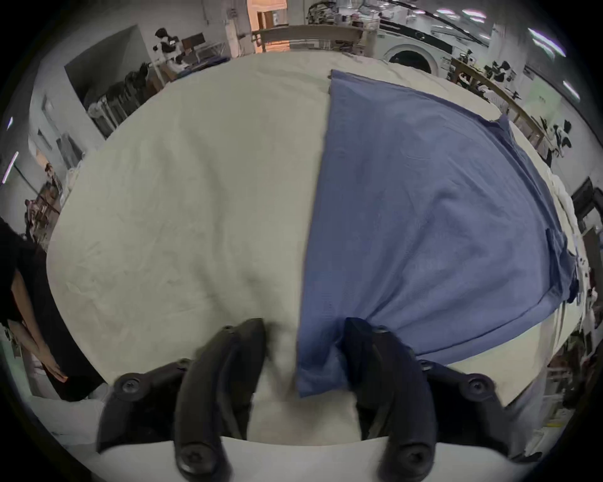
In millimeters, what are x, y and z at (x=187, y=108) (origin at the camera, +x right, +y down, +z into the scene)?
(-218, -255, 234)

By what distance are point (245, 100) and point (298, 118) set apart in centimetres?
11.1

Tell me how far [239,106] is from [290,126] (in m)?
0.106

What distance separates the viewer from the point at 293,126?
19.2 centimetres

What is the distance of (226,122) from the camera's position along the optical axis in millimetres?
200

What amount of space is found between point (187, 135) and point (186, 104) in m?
0.161

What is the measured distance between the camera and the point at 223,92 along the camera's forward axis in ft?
0.811

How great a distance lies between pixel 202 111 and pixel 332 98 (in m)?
0.214

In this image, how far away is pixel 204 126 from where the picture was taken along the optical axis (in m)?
0.200

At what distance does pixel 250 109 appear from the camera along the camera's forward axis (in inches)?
8.19

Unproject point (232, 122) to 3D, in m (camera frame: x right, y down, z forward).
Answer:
(-0.096, -0.165, 0.199)

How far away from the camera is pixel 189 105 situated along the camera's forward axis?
0.789 ft

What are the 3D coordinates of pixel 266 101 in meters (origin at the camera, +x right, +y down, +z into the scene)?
(-0.053, -0.212, 0.214)

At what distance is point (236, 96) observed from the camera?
23.0 cm

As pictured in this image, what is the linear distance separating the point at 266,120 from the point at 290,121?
0.032 metres

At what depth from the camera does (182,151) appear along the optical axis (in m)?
0.187

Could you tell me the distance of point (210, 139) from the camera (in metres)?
0.190
